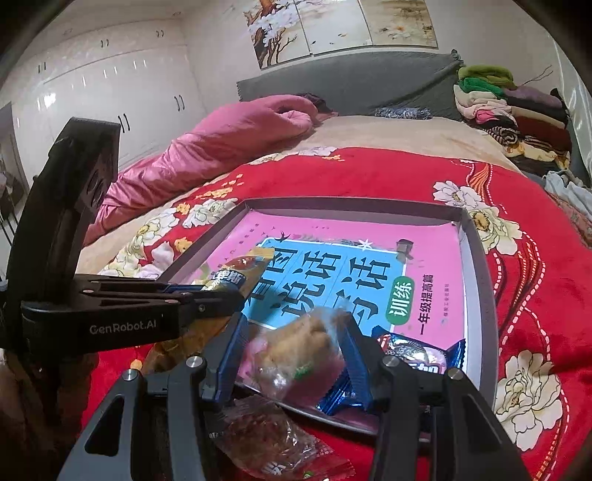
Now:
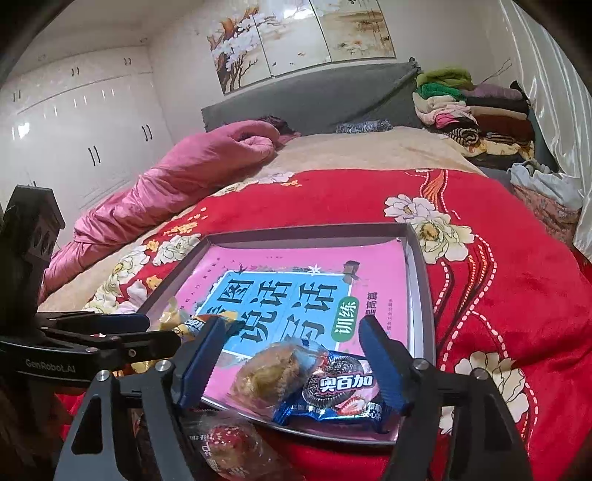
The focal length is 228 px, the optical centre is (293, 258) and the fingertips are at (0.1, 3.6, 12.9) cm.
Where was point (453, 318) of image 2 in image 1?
[507, 312]
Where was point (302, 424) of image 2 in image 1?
[351, 416]
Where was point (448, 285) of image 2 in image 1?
[501, 278]
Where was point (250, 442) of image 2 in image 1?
[281, 433]
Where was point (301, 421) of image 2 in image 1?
[351, 412]
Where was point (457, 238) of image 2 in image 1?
[506, 232]
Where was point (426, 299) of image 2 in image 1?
[487, 288]
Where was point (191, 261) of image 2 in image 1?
[226, 225]
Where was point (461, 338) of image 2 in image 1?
[514, 333]
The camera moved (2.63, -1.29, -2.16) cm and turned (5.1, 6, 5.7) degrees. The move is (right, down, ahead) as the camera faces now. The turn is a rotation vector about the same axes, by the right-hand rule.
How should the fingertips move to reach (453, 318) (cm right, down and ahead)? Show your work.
Same point in image 1: (507, 312)
Lens distortion: too large to triangulate
Depth ≈ 14.5 cm
Right of the camera ≈ 12.8 cm
Down from the camera ≈ 4.8 cm
From the fingertips = (right, down, depth) - fingertips = (12.8, 4.8, 14.5) - (0.1, 3.6, 12.9) = (12.7, 1.2, 1.6) cm
Between the fingers? no
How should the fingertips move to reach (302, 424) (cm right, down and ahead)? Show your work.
Same point in image 1: (351, 416)
Lens distortion: too large to triangulate
Depth ≈ 11.1 cm
Right of the camera ≈ 0.5 cm
Down from the camera ≈ 10.0 cm
From the fingertips = (right, down, depth) - fingertips = (0.5, 10.0, 11.1) - (0.1, 3.6, 12.9) = (0.4, 6.4, -1.8) cm
Between the fingers? no
